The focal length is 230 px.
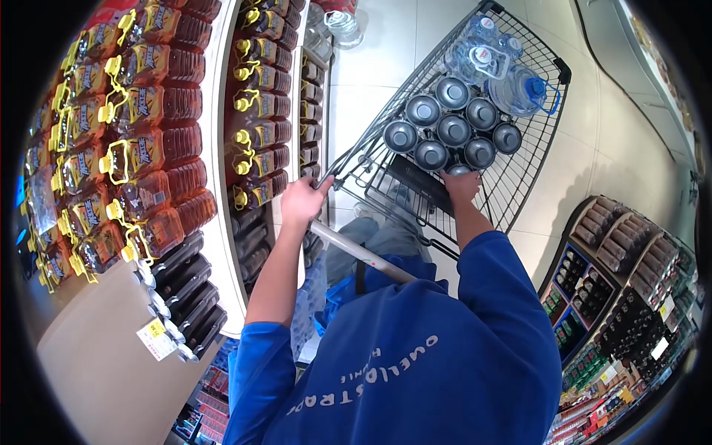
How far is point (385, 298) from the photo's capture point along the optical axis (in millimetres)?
365

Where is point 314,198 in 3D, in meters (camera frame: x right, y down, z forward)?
(-0.097, -0.066, 0.436)

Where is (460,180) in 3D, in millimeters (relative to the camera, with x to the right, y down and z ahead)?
(278, -149, 606)

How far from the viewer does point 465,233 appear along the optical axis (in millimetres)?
466

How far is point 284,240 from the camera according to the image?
1.318ft

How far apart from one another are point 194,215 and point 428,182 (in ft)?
2.190

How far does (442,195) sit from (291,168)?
1.972 feet

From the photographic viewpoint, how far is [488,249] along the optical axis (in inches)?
13.58

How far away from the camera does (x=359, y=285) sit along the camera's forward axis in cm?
55.2

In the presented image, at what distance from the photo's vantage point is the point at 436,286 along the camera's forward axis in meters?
0.458

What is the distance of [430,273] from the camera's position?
22.70 inches

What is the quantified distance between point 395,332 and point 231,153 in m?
0.909

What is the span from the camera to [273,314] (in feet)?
1.079

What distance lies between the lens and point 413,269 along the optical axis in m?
0.567

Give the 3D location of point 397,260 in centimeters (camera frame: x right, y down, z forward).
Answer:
(8.5, 7.2, 58.6)
